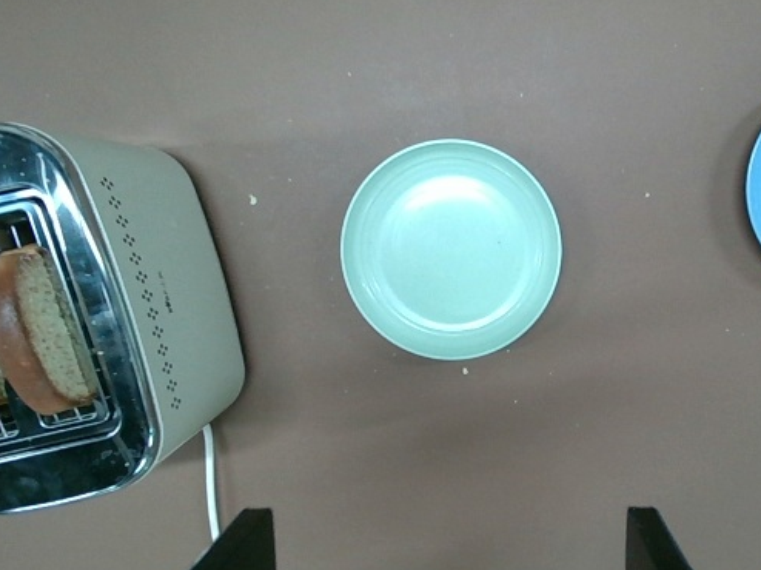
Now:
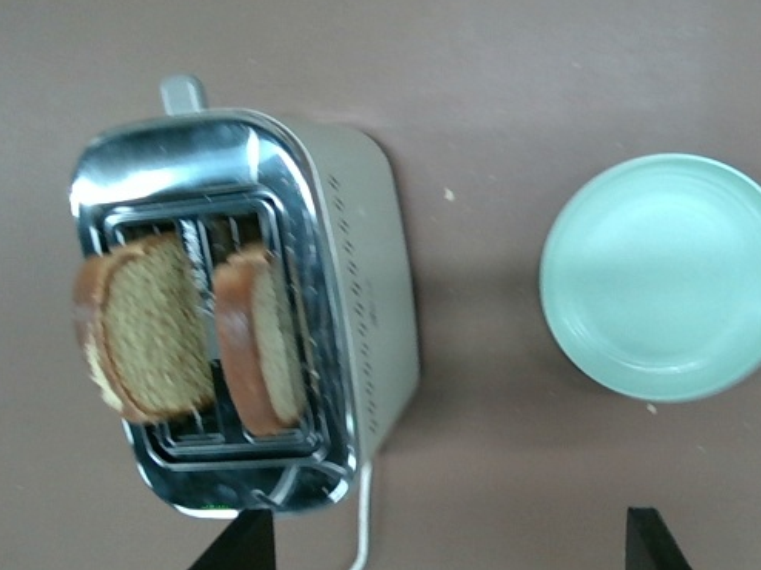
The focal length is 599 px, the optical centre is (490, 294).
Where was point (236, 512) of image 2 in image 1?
[46, 502]
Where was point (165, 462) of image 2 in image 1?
out of view
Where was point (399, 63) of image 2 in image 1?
[190, 86]
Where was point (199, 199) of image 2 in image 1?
out of view
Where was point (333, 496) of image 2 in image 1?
[138, 471]
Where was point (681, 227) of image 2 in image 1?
[460, 204]
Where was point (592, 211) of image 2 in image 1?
[380, 199]
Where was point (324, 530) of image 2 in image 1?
[178, 540]
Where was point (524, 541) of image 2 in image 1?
[372, 515]
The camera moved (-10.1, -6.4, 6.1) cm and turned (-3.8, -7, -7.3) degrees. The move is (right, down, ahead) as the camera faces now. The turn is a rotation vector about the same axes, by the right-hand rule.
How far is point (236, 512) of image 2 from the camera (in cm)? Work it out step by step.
Same point in image 1: (46, 502)
Lens distortion: small
Corrected for the turn = (46, 502) rotated by (3.8, 7, 7.3) degrees = (139, 396)
Disparity in y = 396 − 512 = -116 px
Pixels from centre = 396 − 294 = 102 px
Depth = (focal length × move down − pixels from centre × move ahead) ÷ disparity = (599 × (-6.4) − 102 × 6.1) ÷ (-116) = (-3833.6 − 622.2) ÷ (-116) = -4455.8 ÷ (-116) = 38.4 cm
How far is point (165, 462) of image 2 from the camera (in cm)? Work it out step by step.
Same point in image 1: out of view, so can't triangulate
Depth by eye ≈ 37.4 cm
